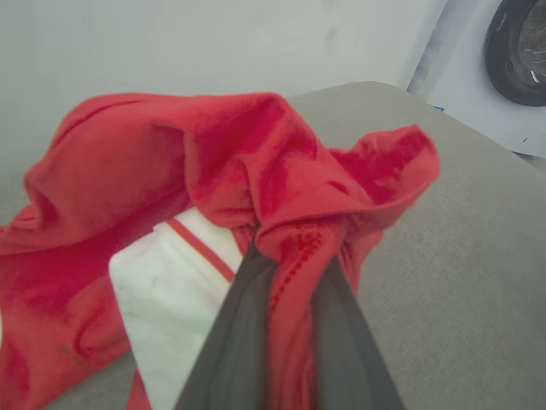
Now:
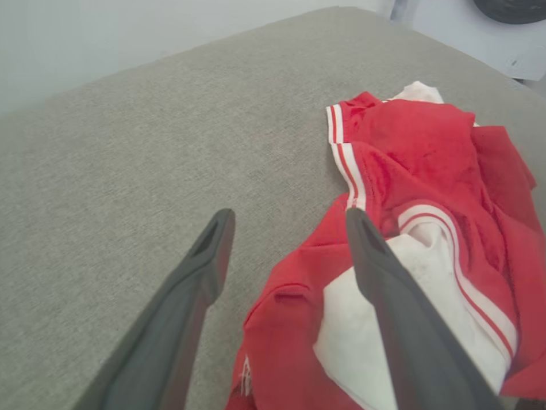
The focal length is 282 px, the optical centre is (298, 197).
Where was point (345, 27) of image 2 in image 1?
[389, 108]
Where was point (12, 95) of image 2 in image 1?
[48, 130]
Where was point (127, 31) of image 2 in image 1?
[175, 81]
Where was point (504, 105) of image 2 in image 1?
out of view
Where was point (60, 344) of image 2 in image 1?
out of view
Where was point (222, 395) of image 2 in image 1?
out of view
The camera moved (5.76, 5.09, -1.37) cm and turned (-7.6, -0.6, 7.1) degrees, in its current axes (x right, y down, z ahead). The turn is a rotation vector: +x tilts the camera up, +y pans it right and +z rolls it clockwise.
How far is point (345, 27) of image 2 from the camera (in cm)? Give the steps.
Same point in image 1: (389, 108)
Lens distortion: small
With the camera's turn undone = (389, 108) rotated by (7.6, 0.6, -7.1) degrees = (383, 53)
Disparity in x = 383 - 345 = 38 px
Pixels from centre = 383 - 298 = 85 px
Depth = (focal length * move right - pixels from centre * move ahead) / disparity = (282 * 5.76 - 85 * (-1.37)) / 38 = (1624.32 - (-116.45)) / 38 = 1740.77 / 38 = 45.8 cm
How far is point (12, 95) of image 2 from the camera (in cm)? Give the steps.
Same point in image 1: (48, 130)
Lens distortion: too large to triangulate
Depth by eye: about 41.5 cm
